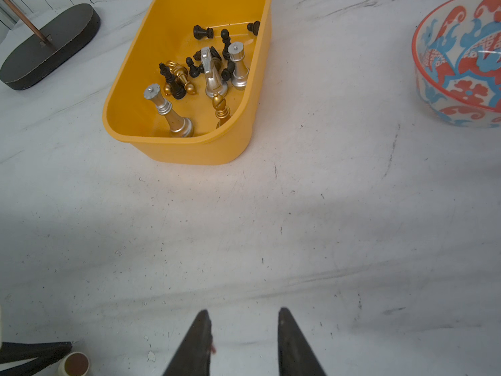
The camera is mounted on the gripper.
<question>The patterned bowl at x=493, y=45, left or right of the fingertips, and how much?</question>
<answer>right 225 millimeters</answer>
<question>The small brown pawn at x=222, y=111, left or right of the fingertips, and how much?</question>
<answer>left 22 millimeters</answer>
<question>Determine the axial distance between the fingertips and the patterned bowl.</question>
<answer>approx. 177 millimeters</answer>
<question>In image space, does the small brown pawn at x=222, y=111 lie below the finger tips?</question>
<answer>no</answer>
